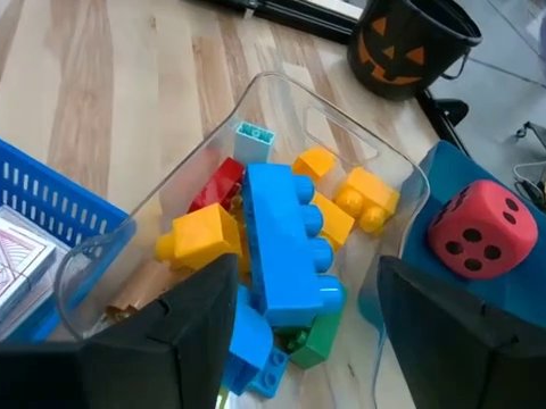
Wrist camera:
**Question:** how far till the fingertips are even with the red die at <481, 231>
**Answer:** 24.7 cm

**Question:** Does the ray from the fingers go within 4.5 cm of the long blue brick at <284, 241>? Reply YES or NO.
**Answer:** NO

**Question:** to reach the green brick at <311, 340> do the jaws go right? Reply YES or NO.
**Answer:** YES

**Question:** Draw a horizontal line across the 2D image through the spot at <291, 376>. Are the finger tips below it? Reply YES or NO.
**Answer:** NO

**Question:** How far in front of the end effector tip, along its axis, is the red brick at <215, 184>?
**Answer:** 19.1 cm

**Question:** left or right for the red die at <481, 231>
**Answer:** right

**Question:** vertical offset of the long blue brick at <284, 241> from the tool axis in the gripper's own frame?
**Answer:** 6.0 cm down

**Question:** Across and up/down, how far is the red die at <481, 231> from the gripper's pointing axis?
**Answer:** 20.1 cm right and 9.9 cm down

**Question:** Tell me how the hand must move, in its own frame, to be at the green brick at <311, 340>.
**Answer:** 1.5 cm right, 12.5 cm down and 11.6 cm forward

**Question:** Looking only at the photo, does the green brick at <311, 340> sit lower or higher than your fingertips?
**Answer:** lower

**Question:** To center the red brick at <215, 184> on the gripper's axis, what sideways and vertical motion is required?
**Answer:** 5.9 cm left and 3.2 cm down

